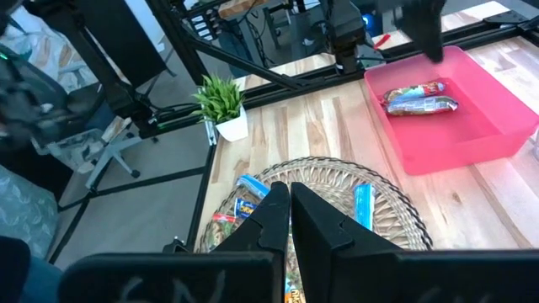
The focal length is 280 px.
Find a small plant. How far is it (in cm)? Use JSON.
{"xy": [220, 97], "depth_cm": 59.5}
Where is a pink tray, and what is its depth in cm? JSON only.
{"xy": [453, 151], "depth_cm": 40.7}
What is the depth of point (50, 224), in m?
1.936
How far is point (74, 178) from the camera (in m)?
2.385
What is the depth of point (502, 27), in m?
0.605
